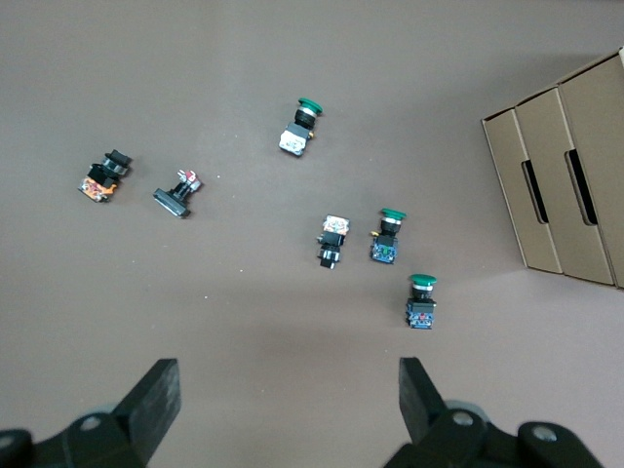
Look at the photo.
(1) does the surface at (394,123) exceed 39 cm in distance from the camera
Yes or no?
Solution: Yes
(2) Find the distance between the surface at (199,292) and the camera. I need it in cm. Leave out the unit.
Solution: 57.6
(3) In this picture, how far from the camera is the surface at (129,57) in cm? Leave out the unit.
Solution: 55.3
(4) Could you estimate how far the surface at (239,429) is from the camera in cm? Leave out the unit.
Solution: 59.0
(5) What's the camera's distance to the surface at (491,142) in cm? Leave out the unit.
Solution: 56.7
